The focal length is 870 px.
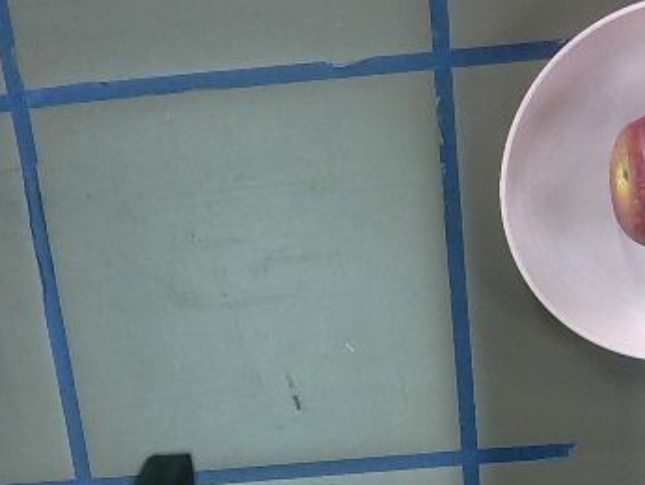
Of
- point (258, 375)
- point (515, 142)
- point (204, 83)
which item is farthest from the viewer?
point (258, 375)

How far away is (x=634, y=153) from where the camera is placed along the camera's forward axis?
418mm

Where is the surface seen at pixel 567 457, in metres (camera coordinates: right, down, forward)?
(0.147, 0.130, 0.514)

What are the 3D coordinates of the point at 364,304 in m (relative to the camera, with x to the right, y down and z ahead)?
(0.024, 0.036, 0.506)

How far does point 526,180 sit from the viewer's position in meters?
0.470

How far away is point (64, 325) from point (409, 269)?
205mm

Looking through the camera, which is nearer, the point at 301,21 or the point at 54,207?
the point at 301,21

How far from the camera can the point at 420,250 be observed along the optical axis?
49.7 centimetres

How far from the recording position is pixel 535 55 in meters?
0.468

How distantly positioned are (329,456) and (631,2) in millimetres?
312

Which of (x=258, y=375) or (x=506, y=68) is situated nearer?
(x=506, y=68)

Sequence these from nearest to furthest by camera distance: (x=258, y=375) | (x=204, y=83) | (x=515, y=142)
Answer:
1. (x=515, y=142)
2. (x=204, y=83)
3. (x=258, y=375)

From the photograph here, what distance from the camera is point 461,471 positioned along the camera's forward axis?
1.711 ft

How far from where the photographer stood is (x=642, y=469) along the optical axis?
510 mm

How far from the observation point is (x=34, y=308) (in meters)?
0.525

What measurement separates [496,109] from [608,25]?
73 mm

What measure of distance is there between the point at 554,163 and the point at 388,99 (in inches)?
3.85

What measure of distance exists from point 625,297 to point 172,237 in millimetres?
260

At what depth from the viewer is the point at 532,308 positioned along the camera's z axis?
19.57 inches

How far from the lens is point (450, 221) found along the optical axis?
1.612 ft

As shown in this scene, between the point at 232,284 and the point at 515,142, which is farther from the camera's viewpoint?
the point at 232,284

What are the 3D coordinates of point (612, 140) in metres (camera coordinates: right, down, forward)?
(0.159, -0.056, 0.470)

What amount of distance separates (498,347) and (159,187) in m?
0.216
